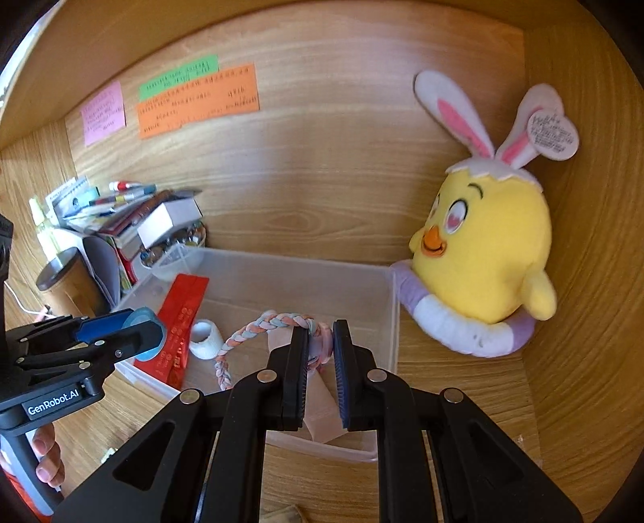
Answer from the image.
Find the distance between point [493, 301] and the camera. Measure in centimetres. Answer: 15.2 centimetres
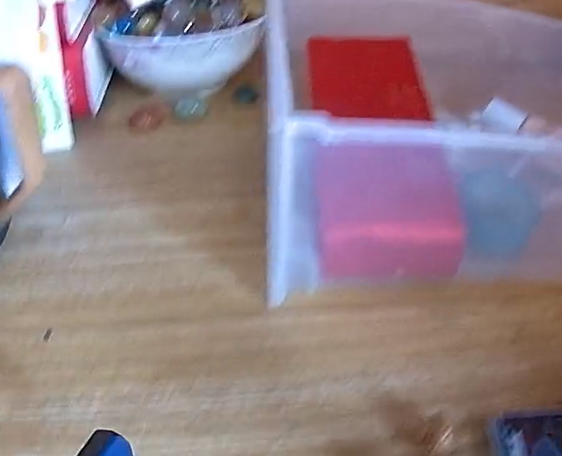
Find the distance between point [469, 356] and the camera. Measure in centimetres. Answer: 17.3 centimetres
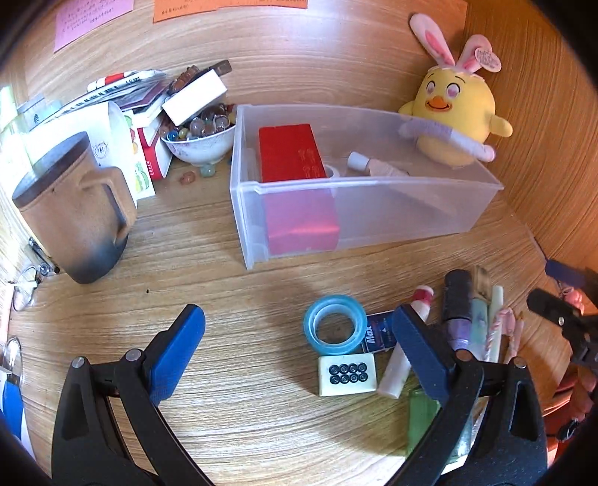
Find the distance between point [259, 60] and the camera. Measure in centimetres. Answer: 24.1 centimetres
